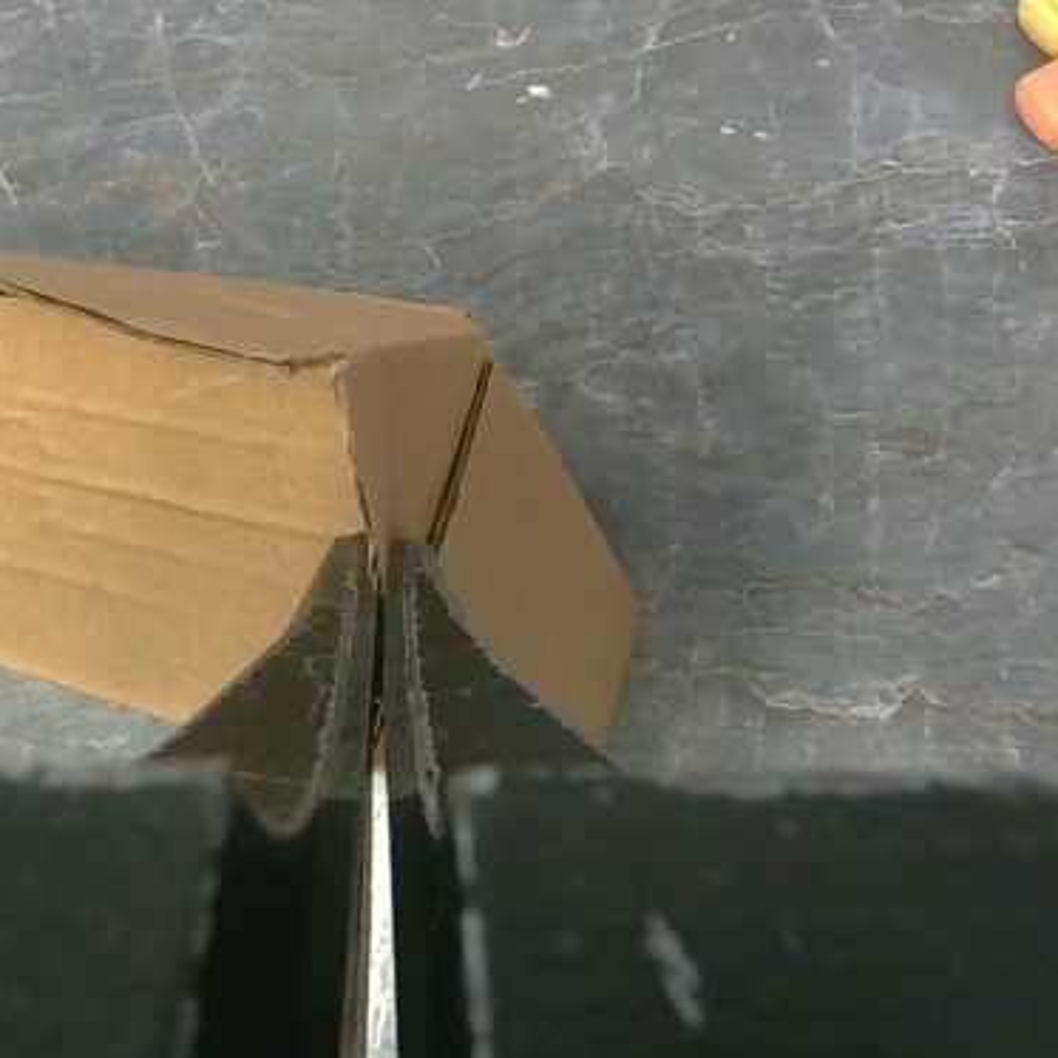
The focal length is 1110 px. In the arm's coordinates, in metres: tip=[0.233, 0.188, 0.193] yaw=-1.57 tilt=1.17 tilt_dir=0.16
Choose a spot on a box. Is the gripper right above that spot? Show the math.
Box: pixel (66, 472)
Spot straight below the gripper: (607, 648)
Error right in the picture ≈ -0.054 m
Error up in the picture ≈ 0.018 m
Picture right, in the arm's axes = (cos(yaw), sin(yaw)) = (cos(-1.57), sin(-1.57)) = (0.001, -1.000)
Picture up, in the arm's axes = (-sin(yaw), cos(yaw)) = (1.000, 0.001)
Move = error right · picture right + error up · picture up = -0.054 · (0.001, -1.000) + 0.018 · (1.000, 0.001) = (0.018, 0.054) m
Goal = tip + move = (0.233, 0.188) + (0.018, 0.054) = (0.251, 0.242) m
Length of the move = √(0.018² + 0.054²) = 0.057 m
Lined up (within 0.02 m)? 0.057 ≥ 0.02, so no
